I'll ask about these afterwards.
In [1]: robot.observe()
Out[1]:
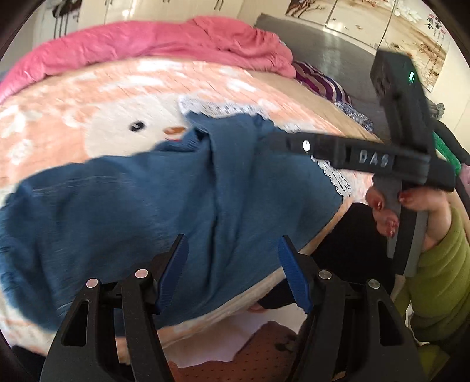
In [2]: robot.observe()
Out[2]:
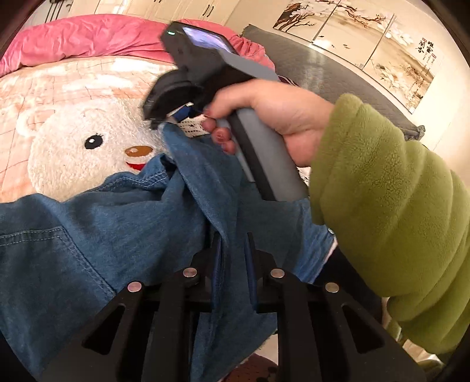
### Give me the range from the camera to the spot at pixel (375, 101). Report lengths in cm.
94.8 cm

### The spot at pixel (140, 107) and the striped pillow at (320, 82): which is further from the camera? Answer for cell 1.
The striped pillow at (320, 82)

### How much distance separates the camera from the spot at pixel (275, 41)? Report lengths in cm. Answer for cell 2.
136.7 cm

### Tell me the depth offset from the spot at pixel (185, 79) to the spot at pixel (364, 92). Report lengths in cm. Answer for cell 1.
52.0 cm

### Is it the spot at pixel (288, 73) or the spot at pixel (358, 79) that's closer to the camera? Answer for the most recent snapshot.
The spot at pixel (358, 79)

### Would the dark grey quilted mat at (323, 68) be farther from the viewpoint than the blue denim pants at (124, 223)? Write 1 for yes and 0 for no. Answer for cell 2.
1

